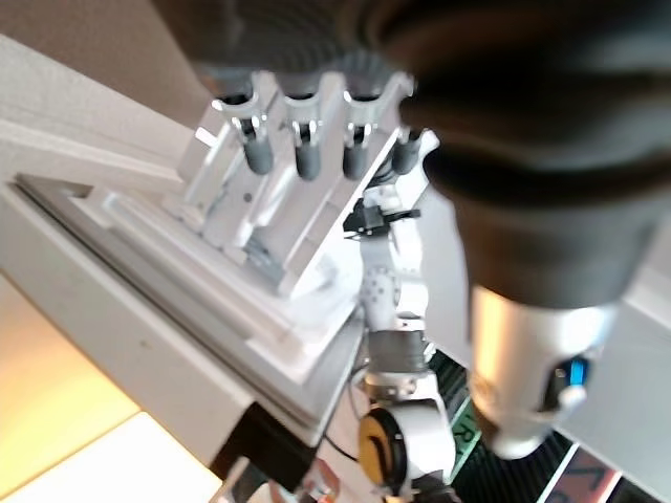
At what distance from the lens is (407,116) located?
65mm

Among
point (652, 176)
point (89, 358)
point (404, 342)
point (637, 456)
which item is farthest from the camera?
point (637, 456)

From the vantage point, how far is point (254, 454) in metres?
0.14

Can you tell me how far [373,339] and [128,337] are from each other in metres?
0.22

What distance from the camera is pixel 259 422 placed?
0.15m

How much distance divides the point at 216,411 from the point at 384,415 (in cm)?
19.4

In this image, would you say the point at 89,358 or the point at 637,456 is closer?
the point at 89,358

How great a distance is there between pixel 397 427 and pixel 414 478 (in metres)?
0.04

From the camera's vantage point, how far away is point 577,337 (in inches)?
3.14

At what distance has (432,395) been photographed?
0.32 m

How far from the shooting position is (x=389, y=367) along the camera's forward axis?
1.058 ft

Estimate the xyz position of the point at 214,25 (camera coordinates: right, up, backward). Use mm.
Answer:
(-25, 49, -66)

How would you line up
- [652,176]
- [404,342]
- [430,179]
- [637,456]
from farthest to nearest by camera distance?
1. [637,456]
2. [404,342]
3. [430,179]
4. [652,176]

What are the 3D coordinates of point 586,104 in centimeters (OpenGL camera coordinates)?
(3.4, 2.3, -4.5)

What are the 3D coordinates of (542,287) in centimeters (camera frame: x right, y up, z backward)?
(4.3, -0.4, -7.1)

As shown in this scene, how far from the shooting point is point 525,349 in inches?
3.38

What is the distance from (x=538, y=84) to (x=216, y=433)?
0.559ft

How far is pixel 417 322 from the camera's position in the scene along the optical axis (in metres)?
0.33

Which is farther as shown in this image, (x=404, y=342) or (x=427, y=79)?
(x=404, y=342)

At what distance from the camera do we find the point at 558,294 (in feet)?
0.23

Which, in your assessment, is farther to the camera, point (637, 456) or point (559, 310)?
point (637, 456)

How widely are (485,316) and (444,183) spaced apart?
40 millimetres
